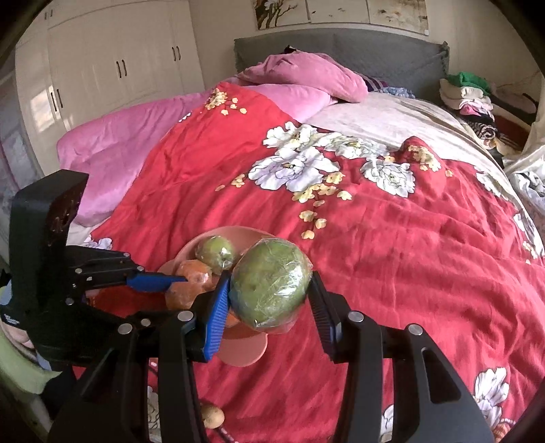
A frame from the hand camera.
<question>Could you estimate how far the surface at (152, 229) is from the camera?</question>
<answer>about 30.0 cm</answer>
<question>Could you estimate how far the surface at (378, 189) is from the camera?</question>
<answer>about 29.0 cm</answer>
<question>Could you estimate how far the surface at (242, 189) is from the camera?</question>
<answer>about 33.2 cm</answer>
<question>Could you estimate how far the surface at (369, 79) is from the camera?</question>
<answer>about 119.0 cm</answer>
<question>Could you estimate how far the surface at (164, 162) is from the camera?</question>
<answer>about 38.3 cm</answer>
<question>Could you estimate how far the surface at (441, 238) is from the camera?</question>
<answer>about 20.9 cm</answer>
